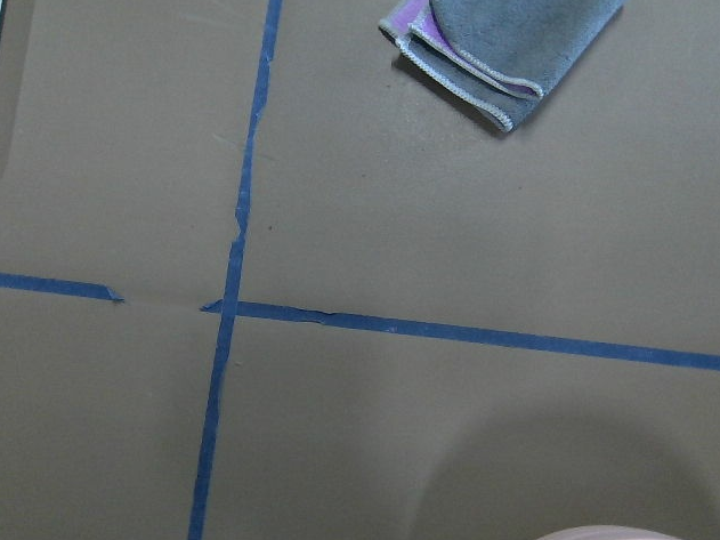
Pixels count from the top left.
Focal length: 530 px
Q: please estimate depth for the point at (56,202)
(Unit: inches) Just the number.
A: 15
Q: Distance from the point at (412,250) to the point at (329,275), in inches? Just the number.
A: 2
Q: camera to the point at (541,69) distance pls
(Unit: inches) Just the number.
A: 14
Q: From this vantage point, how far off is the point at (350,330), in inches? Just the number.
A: 14
